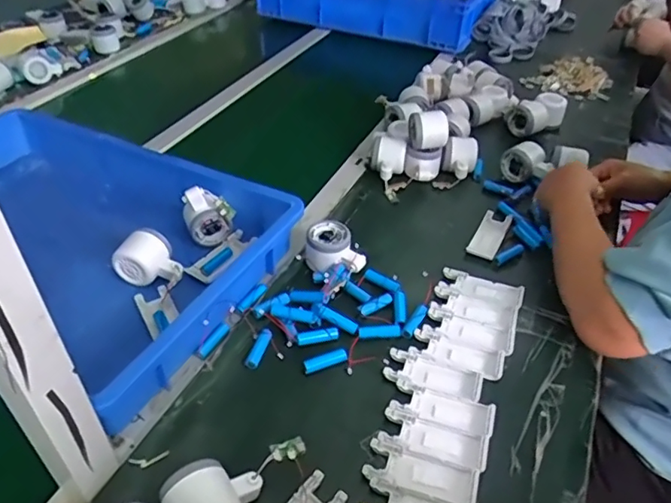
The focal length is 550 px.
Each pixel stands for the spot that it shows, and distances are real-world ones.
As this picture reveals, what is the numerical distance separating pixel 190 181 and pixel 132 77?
2.732 ft

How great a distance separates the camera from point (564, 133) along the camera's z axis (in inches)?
43.03

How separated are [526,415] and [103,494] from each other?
16.89 inches

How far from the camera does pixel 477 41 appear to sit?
1.500 metres

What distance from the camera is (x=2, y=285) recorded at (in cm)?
34.0

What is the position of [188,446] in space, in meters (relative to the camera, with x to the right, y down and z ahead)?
(-0.148, 0.195, 0.550)

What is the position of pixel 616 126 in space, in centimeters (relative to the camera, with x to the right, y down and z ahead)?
(57.3, -25.4, 111.8)

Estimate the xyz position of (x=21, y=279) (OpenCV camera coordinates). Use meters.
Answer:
(-0.202, 0.018, 0.352)

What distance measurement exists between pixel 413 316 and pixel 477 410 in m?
0.142

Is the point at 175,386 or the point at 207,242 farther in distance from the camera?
the point at 207,242

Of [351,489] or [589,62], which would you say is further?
[589,62]

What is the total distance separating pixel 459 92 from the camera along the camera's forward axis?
3.792 feet

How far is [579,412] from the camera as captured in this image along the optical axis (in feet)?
1.918

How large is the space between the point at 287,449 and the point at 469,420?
20.0 cm

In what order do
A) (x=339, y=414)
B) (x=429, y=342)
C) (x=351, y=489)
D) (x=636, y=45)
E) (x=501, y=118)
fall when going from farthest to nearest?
(x=636, y=45)
(x=501, y=118)
(x=429, y=342)
(x=339, y=414)
(x=351, y=489)

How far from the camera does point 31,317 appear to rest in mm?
368

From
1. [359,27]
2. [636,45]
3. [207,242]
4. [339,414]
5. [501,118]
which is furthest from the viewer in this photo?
[359,27]

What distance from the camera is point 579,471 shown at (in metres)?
0.570

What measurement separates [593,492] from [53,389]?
0.694 m

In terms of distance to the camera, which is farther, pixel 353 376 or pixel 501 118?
pixel 501 118

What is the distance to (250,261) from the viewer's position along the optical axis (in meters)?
0.690

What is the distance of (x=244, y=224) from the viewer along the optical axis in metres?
0.794

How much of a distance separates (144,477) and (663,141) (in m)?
1.391
